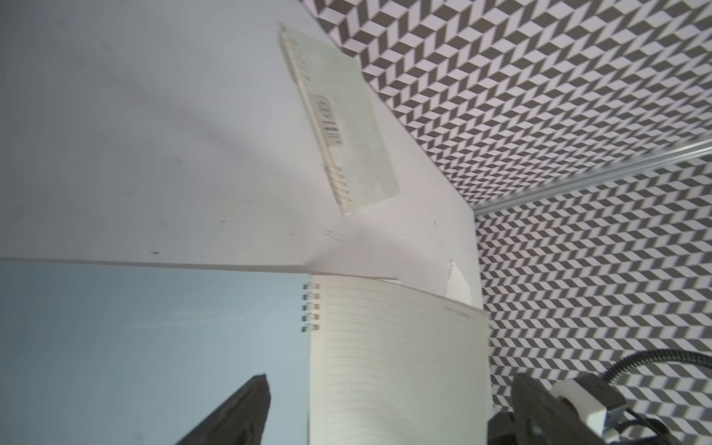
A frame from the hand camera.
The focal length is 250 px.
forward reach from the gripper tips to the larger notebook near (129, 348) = 0.047 m
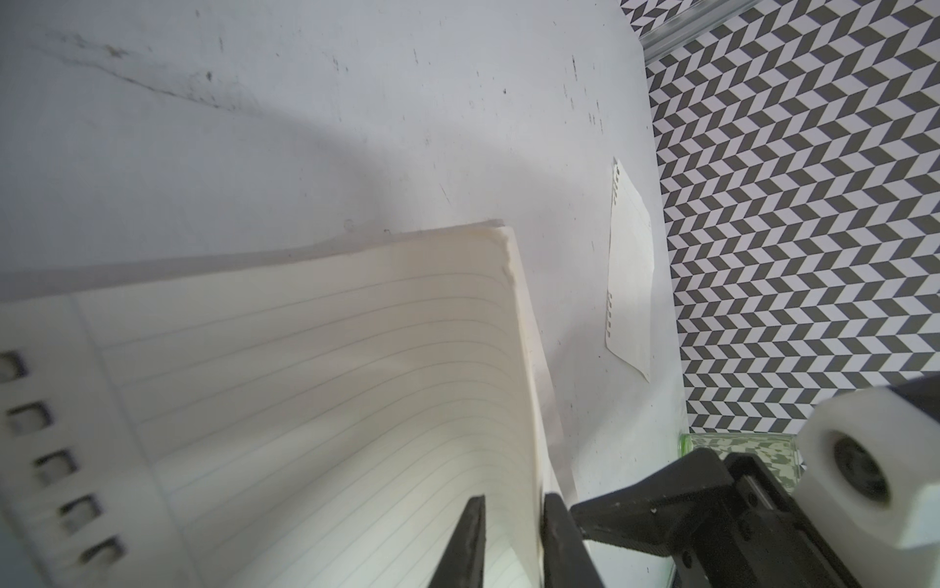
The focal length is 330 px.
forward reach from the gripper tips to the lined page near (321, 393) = 0.019 m
